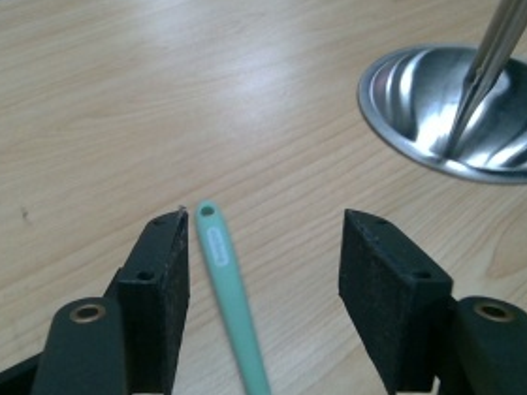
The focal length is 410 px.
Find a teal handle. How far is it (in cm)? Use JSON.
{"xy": [228, 277], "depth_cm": 19.5}
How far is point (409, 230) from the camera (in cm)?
21.4
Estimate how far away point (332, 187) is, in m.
0.23
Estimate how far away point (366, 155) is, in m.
0.25
